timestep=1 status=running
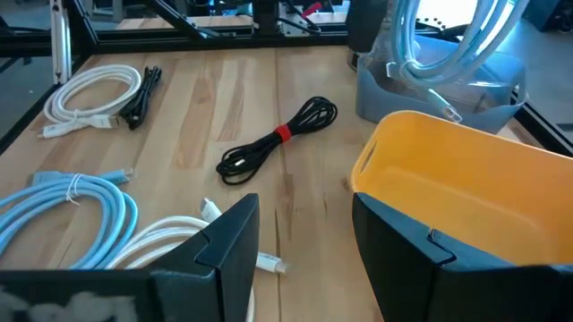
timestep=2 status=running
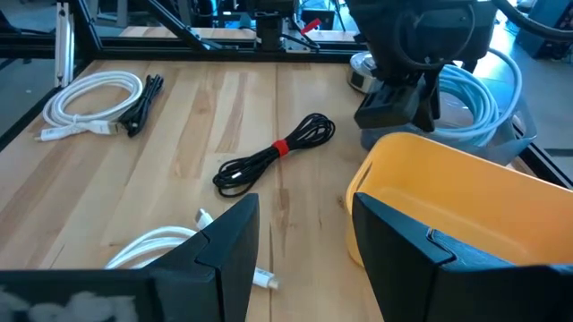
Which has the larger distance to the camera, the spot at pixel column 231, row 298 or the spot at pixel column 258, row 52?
spot at pixel column 258, row 52
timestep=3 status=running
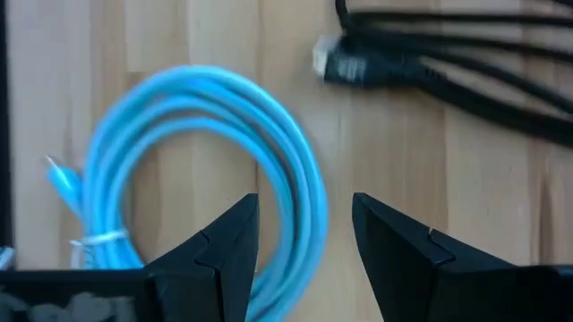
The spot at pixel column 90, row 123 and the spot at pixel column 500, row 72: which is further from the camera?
spot at pixel column 90, row 123
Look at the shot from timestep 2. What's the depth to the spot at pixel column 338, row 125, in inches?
17.9
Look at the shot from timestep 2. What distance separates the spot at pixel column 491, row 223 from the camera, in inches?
12.3
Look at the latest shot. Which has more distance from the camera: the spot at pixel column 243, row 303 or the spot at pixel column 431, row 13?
spot at pixel column 431, row 13
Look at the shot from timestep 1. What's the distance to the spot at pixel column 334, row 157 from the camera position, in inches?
14.7
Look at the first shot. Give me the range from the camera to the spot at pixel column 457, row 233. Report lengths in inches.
11.5
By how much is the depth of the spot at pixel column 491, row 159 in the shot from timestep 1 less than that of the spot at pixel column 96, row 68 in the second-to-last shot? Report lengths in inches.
10.8
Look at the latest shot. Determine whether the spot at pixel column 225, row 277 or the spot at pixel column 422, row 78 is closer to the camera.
spot at pixel column 225, row 277
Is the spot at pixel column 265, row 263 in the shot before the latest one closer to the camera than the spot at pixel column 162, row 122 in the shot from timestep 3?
No
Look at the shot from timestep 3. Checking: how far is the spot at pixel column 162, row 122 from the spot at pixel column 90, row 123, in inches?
2.1
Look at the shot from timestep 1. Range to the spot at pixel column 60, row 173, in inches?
13.4
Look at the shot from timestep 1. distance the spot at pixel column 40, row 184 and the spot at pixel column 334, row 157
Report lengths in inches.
13.4
